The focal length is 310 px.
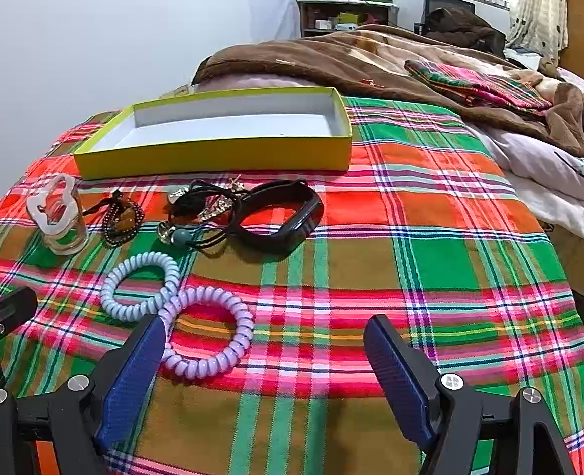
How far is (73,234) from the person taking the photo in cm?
19.6

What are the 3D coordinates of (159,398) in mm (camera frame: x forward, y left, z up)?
(122, 61, -76)

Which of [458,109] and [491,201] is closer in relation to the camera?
[491,201]

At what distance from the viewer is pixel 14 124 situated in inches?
23.97

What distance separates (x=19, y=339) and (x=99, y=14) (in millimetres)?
1146

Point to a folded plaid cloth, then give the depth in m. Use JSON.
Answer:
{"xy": [475, 86], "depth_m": 0.524}

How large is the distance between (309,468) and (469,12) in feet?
8.69

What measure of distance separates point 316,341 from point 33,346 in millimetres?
172

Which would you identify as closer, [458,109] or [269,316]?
[269,316]

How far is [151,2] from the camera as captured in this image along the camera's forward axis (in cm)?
88.6

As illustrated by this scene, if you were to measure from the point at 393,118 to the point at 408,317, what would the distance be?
287 millimetres

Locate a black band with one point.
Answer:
(309, 222)

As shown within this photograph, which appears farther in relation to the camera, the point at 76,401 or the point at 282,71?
the point at 282,71

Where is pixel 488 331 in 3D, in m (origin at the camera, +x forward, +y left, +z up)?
(0.146, -0.114, -0.053)

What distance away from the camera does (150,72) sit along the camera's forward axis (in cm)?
105.0

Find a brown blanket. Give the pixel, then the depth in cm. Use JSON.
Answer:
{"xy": [339, 56], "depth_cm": 65.2}

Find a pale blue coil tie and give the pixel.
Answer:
(113,298)

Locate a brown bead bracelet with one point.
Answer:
[121, 220]

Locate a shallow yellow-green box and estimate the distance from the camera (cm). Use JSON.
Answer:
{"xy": [215, 160], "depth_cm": 25.9}

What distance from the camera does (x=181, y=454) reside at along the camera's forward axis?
10.4cm

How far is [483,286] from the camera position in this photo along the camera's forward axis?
0.558 ft

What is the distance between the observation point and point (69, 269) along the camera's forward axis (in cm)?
18.4

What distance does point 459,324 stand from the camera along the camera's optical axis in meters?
0.15
